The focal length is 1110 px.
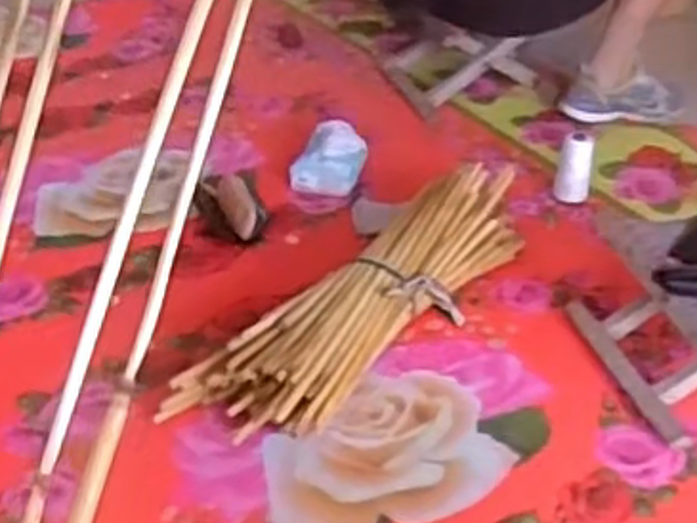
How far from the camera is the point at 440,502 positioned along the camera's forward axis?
1235 millimetres

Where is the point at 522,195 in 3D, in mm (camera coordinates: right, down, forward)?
(284, -108, 1812)

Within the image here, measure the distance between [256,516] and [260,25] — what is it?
1371 millimetres

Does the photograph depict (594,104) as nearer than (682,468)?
No

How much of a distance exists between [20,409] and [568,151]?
0.919 meters

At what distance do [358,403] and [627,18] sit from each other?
101.7cm

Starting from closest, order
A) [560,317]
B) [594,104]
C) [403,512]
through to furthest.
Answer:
[403,512] → [560,317] → [594,104]

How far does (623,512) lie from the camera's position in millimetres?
1246

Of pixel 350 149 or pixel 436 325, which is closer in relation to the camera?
pixel 436 325

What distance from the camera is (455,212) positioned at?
153.4 centimetres

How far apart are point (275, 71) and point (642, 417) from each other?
1.138 meters

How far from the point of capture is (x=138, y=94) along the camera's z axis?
2163mm

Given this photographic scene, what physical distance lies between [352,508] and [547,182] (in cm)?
83.1

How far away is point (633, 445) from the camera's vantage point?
1.323m

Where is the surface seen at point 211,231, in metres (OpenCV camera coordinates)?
(-0.205, -0.044, 1.654)

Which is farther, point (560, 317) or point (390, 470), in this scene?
point (560, 317)

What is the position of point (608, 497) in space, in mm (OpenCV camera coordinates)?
(297, 269, 1261)

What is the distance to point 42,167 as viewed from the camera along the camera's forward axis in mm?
1772

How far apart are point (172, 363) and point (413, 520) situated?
39.5cm

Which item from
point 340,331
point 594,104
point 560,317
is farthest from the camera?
point 594,104

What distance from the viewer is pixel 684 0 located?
2.365 metres

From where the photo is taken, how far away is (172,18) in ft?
8.238

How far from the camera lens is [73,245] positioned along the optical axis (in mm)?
1698
